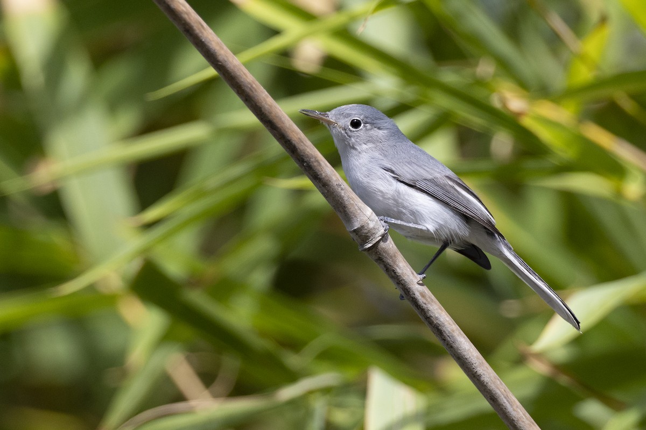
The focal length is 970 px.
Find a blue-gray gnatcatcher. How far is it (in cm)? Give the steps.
Pixel: (422, 195)
Edges: (300, 110), (579, 327)
Size in pixels = sqrt((579 - 300)**2 + (327 - 110)**2) = 353 px
Physical size ~ 10.3 cm
Distance = focal length * physical size / size in pixels = 970 * 10.3 / 353 = 28.3 cm
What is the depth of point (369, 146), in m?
0.287
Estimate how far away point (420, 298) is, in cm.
21.1
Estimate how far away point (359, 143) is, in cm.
28.4
